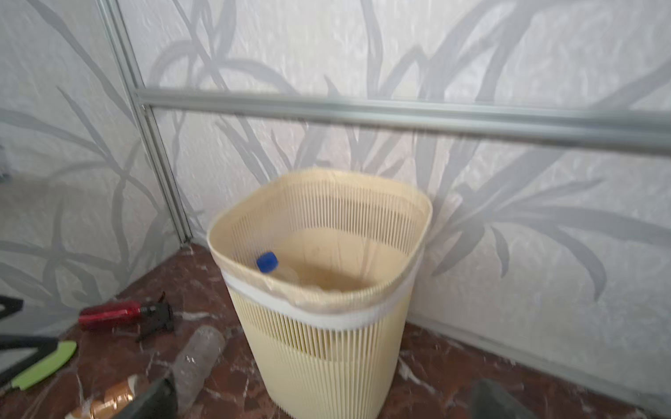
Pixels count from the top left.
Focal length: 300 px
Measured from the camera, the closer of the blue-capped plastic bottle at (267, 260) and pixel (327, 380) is pixel (327, 380).
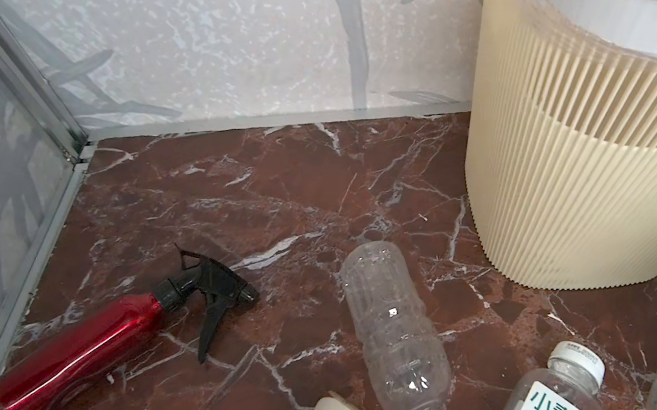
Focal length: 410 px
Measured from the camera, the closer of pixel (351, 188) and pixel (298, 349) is pixel (298, 349).
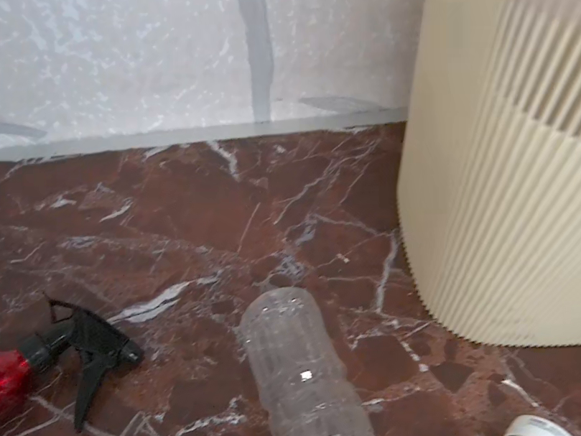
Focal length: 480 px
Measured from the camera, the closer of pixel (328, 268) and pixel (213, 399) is pixel (213, 399).
